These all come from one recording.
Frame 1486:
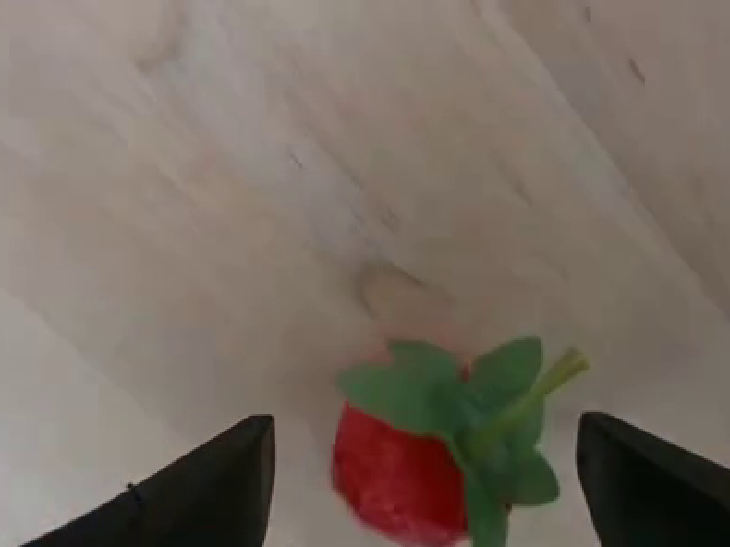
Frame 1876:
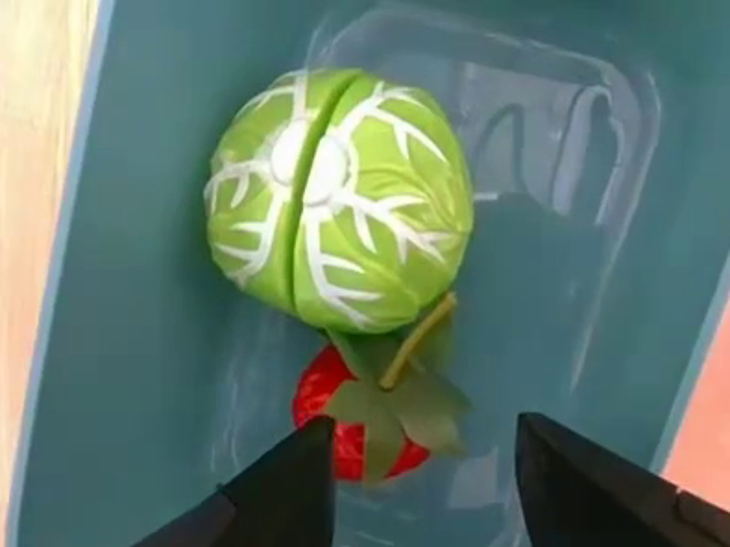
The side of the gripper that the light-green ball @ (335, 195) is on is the left.
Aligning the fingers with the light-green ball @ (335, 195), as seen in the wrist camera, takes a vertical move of 42 mm up.
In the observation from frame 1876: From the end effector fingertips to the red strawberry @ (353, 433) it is 18 mm.
